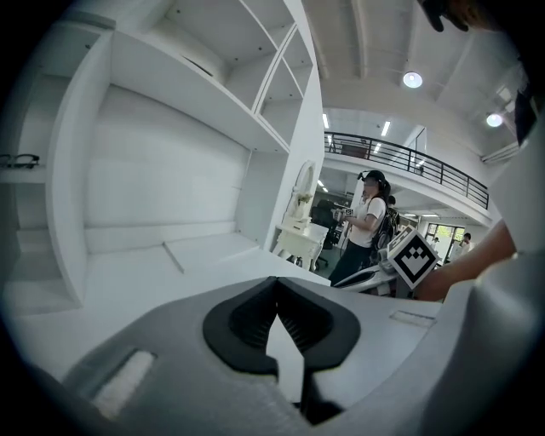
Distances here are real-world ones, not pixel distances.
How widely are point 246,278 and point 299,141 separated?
1279 mm

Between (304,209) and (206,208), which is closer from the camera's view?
(206,208)

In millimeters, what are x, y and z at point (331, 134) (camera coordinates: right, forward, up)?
(1983, 3802, 2835)

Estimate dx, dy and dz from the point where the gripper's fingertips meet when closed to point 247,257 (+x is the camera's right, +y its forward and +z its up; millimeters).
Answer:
(-126, 437, -131)

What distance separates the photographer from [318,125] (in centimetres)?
151.4

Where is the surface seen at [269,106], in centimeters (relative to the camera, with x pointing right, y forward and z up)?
(-2.7, 61.6, 63.5)

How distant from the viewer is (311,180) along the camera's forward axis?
5.934 ft

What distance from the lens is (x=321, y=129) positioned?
1.698 m

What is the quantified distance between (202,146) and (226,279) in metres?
0.526

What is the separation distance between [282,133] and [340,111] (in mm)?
5175

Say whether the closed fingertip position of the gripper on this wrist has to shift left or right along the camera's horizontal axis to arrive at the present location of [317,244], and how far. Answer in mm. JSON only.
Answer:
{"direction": "right", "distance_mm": 398}

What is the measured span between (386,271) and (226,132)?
0.687 metres

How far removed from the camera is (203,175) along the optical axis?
51.2cm

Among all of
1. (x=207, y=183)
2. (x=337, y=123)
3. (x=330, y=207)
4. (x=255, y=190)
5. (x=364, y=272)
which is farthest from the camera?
(x=337, y=123)

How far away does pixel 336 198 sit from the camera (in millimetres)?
4737

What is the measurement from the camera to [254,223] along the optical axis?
701 mm

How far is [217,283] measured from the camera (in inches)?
13.63

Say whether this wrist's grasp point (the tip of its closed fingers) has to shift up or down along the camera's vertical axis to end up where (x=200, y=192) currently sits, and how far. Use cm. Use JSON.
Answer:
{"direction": "up", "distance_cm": 16.1}

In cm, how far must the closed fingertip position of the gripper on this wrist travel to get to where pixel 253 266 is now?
42.8

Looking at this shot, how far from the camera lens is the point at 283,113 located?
1.895 ft

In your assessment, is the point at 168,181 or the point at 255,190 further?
the point at 255,190

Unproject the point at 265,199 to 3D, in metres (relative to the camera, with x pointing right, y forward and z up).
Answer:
(-0.047, 0.665, 0.085)

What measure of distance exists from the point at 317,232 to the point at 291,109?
1.307 meters

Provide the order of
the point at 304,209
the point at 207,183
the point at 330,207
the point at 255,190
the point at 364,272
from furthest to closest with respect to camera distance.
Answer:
the point at 330,207 → the point at 304,209 → the point at 255,190 → the point at 207,183 → the point at 364,272

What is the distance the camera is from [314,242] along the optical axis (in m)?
1.165

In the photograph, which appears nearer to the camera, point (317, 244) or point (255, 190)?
point (255, 190)

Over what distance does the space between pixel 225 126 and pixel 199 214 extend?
39.8 cm
